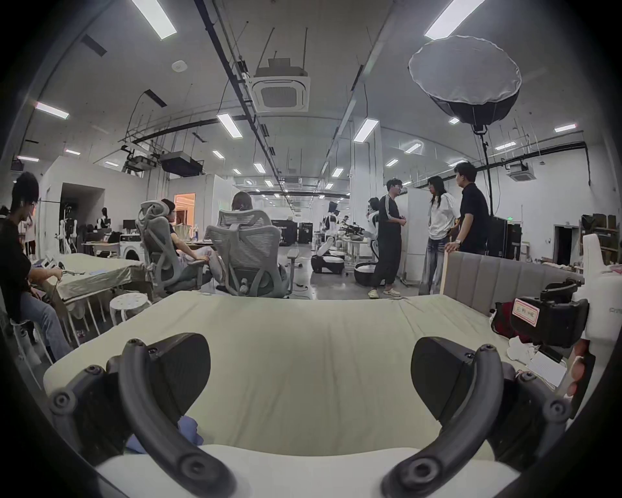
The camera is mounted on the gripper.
How much distance separates the camera from pixel (x=299, y=238)? (in m)
Estimated at 8.25 metres.

As seen in the photo, which lies farther from the camera: pixel (x=288, y=217) or pixel (x=310, y=281)?
The more distant is pixel (x=288, y=217).

What depth does the camera see pixel (x=313, y=153) at? (in m)
I'd estimate 7.79 metres.

Measure pixel (x=313, y=153) to pixel (x=288, y=217), straight line. (in m)
3.19 metres

the depth at pixel (x=304, y=168)? (in m)
It's 8.37 metres away.

From the camera's point of view, is pixel (x=332, y=337) more than 0.42 metres away? Answer yes or no.
Yes

Length of the straight line joining pixel (x=332, y=337) and pixel (x=310, y=281)? (in m)
2.55 metres or so.

What's the depth of pixel (x=314, y=159) in this frame? (in m)
About 7.94 metres from the camera.

